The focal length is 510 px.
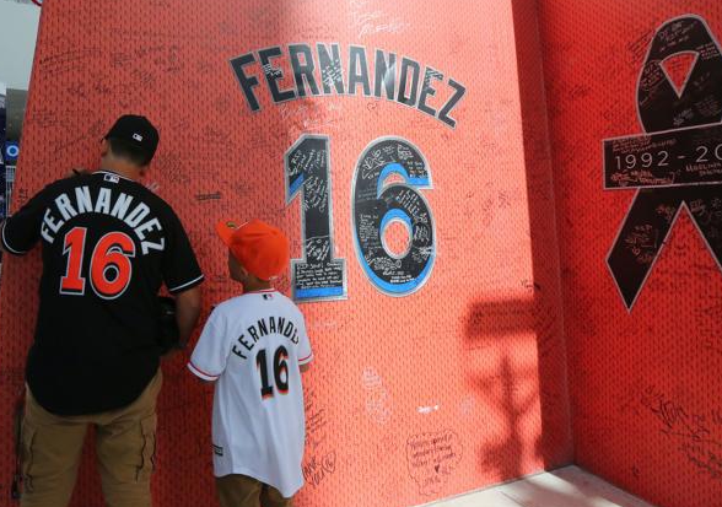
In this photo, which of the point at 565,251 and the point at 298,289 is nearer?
the point at 298,289

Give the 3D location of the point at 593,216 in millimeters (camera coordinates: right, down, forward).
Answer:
(1368, -214, 2978)

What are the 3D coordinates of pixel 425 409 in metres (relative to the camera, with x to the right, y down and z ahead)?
(0.35, 0.85, 2.73)

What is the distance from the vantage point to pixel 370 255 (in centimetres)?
264

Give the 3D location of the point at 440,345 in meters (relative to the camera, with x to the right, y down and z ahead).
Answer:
(0.44, 0.51, 2.79)

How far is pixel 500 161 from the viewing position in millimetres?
3055

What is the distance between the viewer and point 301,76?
2.56 metres

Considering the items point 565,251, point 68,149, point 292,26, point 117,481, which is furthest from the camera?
point 565,251

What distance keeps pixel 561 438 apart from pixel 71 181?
2998 mm

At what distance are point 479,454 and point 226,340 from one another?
1.78 m

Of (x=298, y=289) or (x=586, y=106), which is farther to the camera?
(x=586, y=106)

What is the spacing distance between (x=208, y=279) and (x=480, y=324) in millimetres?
1546

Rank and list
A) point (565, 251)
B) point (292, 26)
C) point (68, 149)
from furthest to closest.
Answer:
point (565, 251) → point (292, 26) → point (68, 149)

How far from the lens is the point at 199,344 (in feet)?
5.95

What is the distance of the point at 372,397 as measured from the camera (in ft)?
8.54

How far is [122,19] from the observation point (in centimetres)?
227

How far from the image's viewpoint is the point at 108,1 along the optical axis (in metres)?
2.26

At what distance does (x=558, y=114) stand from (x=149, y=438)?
2871 millimetres

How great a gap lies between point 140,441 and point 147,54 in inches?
64.8

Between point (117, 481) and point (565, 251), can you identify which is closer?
point (117, 481)

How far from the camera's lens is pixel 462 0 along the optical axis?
9.84 ft

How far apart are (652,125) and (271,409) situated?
2356 millimetres

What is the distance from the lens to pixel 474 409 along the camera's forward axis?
286 centimetres
